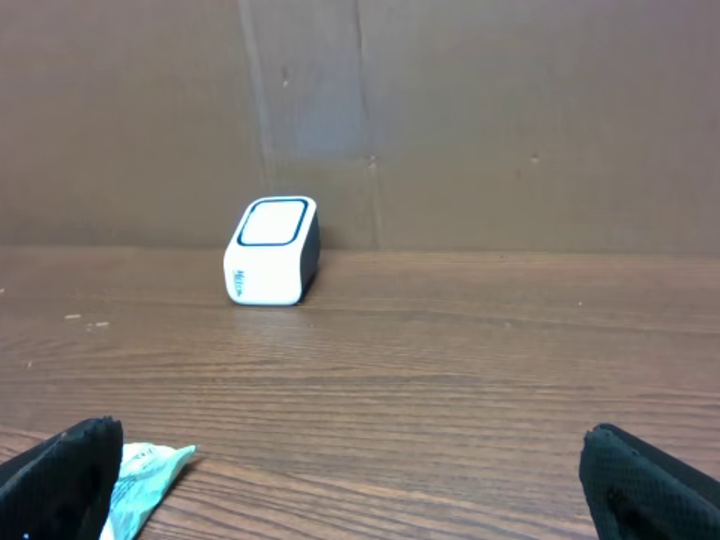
Straight-line distance, the spot at pixel x=656, y=60 to the spot at pixel x=392, y=87? [m] Leave out the unit. Answer: 0.276
Which of the spot at pixel x=392, y=87 and the spot at pixel x=12, y=245 is at the front, depth-wise? Answer: spot at pixel x=392, y=87
is the spot at pixel x=330, y=507 behind the spot at pixel x=263, y=200 depth-wise
True or false? Answer: False.
What's the length of the vector from the spot at pixel x=318, y=87 to the spot at pixel x=12, y=245? [m] Leave out the unit. Answer: 0.668
